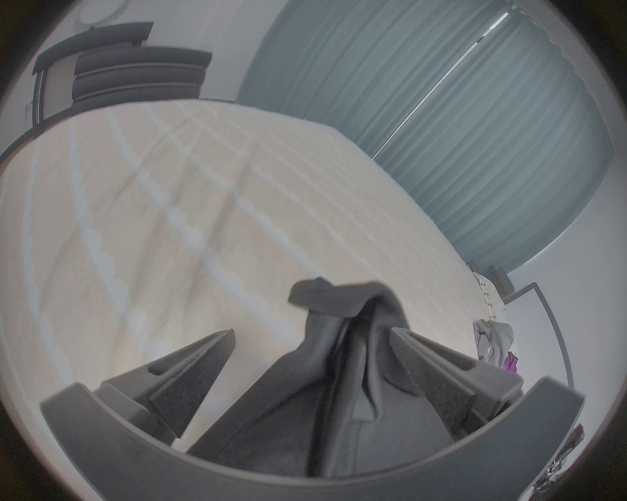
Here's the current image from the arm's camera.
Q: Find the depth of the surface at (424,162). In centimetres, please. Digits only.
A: 105.1
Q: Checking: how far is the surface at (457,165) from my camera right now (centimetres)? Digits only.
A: 93.5
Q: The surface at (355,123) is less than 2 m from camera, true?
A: Yes.
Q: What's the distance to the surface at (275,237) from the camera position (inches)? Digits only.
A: 7.1
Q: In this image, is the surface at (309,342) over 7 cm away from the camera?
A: Yes.
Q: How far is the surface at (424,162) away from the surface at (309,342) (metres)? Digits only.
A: 1.457
